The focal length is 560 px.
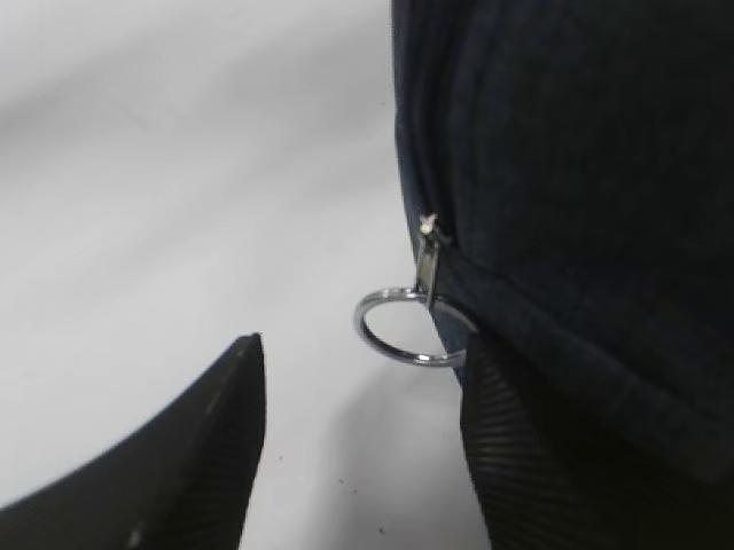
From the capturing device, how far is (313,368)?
0.20m

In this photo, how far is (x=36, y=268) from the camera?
25.2cm

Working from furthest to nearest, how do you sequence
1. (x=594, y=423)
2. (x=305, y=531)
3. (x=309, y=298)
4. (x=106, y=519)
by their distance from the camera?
(x=309, y=298) > (x=305, y=531) > (x=594, y=423) > (x=106, y=519)

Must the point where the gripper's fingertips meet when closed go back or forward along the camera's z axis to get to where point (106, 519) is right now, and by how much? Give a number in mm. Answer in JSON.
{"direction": "back", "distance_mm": 60}

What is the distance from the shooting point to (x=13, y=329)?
0.23 metres

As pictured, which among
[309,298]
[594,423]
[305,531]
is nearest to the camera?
[594,423]

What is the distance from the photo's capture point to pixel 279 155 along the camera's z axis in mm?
280

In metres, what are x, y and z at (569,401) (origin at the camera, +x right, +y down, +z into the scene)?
(0.032, 0.024, 0.090)

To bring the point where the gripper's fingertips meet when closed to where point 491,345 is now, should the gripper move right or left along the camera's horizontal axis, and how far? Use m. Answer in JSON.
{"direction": "right", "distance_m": 0.025}

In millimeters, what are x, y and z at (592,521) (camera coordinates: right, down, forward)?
(24, 29, 61)

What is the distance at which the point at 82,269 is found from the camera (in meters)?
0.25

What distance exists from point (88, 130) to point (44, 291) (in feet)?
0.38

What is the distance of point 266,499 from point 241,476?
80 mm

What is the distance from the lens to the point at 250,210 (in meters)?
0.26

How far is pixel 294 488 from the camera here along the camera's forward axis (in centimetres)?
17.3

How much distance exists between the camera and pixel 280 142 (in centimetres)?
28.7

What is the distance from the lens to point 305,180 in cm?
26.5

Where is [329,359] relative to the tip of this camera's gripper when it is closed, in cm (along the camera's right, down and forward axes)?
(-1.3, 1.2, 7.9)

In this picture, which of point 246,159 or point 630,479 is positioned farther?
point 246,159

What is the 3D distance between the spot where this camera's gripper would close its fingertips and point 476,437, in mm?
27

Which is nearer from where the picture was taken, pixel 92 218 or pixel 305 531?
pixel 305 531

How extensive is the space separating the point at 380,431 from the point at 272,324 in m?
0.06

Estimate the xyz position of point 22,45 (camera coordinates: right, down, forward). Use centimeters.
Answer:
(-24.4, -14.7, 39.8)

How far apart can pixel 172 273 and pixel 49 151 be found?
5.15 inches

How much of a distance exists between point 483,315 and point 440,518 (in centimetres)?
7.8

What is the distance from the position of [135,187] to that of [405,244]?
0.14 m
